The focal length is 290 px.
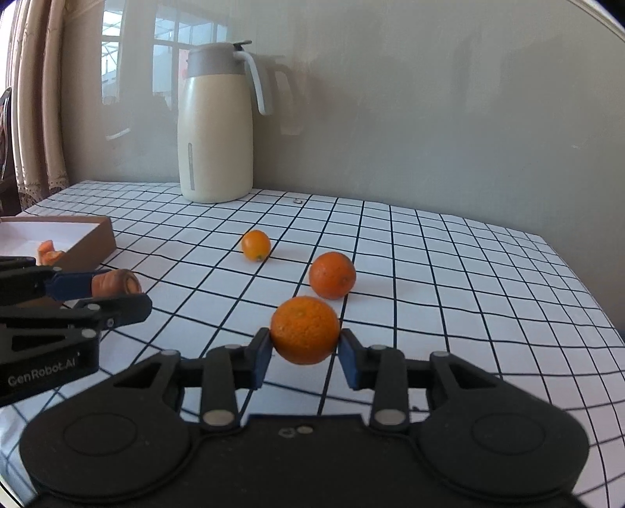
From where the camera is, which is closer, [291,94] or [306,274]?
[306,274]

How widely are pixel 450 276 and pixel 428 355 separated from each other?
0.447 ft

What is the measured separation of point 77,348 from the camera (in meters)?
0.087

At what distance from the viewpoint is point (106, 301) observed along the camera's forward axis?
0.439 ft

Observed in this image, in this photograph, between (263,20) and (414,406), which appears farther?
(263,20)

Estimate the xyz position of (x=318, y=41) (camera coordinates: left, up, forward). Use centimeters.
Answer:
(-2.0, 39.1, 39.3)

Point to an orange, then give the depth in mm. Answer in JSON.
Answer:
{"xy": [305, 330], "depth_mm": 131}

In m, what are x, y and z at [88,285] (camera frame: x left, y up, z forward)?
(0.146, -0.012, 0.155)

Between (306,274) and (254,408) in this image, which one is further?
(306,274)

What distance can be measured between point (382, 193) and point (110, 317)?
1.568ft

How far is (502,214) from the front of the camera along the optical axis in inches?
18.25

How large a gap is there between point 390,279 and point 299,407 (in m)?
0.178

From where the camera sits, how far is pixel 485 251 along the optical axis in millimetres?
376

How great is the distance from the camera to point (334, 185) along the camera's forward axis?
0.522 m

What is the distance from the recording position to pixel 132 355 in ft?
0.631

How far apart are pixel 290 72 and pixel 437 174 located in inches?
12.51

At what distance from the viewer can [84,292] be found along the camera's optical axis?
15.4 cm

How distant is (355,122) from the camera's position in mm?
456
